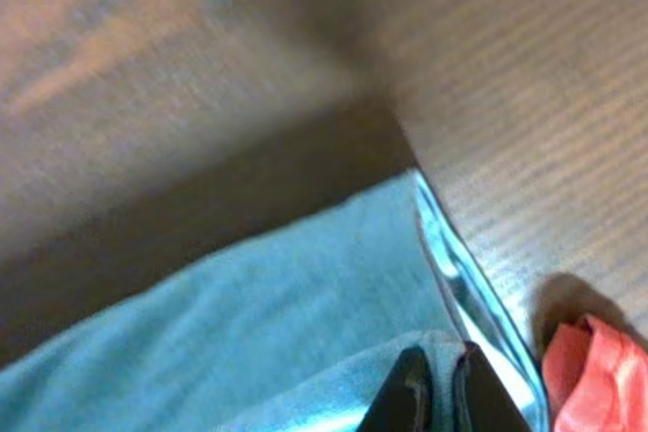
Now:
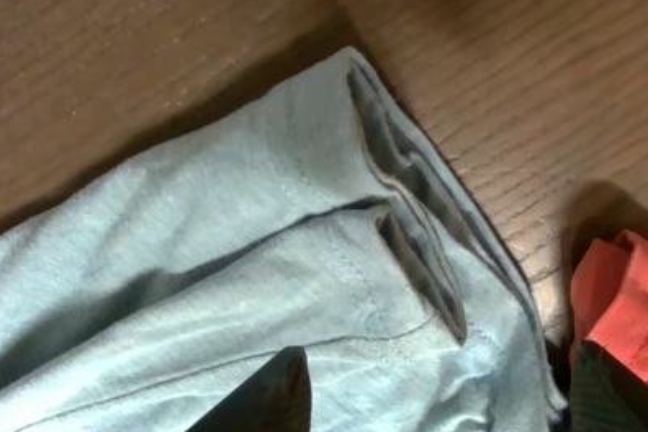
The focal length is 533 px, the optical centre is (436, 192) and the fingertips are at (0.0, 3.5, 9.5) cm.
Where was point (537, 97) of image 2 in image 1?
[509, 203]
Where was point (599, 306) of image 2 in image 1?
[568, 385]
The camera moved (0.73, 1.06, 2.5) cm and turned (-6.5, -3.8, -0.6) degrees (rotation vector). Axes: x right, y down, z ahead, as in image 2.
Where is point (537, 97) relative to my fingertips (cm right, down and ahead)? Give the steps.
In image 1: (509, 203)
Lens distortion: small
With the camera's turn undone = (509, 203) rotated by (6.5, 3.8, 0.6) degrees = (546, 143)
Parallax in y = 143 - 97 = 46 px
Pixels from centre = 143 - 192 = -49 px
Depth = (focal length · move down - pixels from centre · move ahead) / parallax = (533 · 1.06 - (-49) · 2.5) / 46 = (564.98 - (-122.5)) / 46 = 687.48 / 46 = 14.9 cm
Right of the camera = (x - centre x) · depth / focal length = (537 - 436) · 14.9 / 533 = 2.8 cm
Down from the camera = (y - centre y) · depth / focal length = (97 - 192) · 14.9 / 533 = -2.7 cm
Offset = (right, down, depth) - fingertips = (2.8, -2.7, 14.9) - (0.0, 3.5, 9.5) = (2.8, -6.2, 5.4) cm
Is that point where the fingertips would close? no
